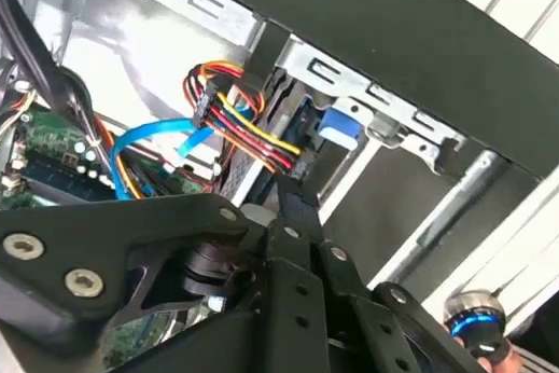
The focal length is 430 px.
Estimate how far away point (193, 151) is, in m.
0.347
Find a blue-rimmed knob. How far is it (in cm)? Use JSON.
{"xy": [475, 318], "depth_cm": 42.9}
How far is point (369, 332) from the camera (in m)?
0.091
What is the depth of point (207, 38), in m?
0.304
